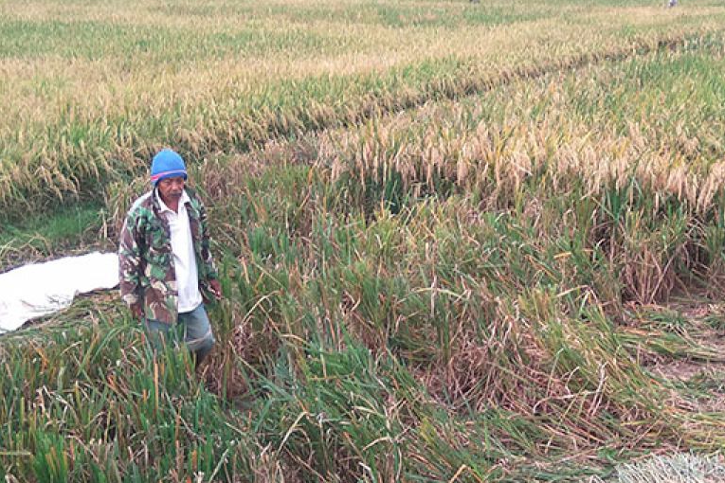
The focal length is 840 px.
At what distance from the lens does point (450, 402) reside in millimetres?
3457

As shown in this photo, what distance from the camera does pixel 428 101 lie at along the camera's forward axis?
10.4 metres

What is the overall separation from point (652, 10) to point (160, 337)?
79.0 ft

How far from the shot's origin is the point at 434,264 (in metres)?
4.12

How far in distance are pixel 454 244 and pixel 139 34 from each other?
1374cm

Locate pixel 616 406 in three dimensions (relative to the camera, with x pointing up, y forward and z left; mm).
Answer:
(-653, 3262, -1003)

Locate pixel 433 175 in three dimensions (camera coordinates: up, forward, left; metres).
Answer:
(0.47, 6.00, -0.51)

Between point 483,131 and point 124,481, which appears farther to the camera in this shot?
point 483,131

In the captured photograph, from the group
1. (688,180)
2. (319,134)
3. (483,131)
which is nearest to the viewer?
(688,180)

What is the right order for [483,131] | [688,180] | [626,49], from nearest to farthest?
1. [688,180]
2. [483,131]
3. [626,49]

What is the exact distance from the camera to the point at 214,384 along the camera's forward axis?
12.0 ft

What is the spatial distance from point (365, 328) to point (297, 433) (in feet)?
2.87

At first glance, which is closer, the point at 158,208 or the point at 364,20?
the point at 158,208

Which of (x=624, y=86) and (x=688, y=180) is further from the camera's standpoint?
(x=624, y=86)

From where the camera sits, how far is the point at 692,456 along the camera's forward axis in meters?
2.96

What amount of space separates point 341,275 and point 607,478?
1612 mm

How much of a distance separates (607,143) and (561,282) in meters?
2.00

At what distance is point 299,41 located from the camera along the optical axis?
50.6ft

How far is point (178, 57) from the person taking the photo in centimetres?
1315

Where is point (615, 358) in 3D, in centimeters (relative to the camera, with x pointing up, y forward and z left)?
(-49, 345, -106)

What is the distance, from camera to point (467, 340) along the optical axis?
3.62 m

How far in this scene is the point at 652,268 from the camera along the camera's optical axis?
4.51 m

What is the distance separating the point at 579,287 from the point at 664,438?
0.98 meters
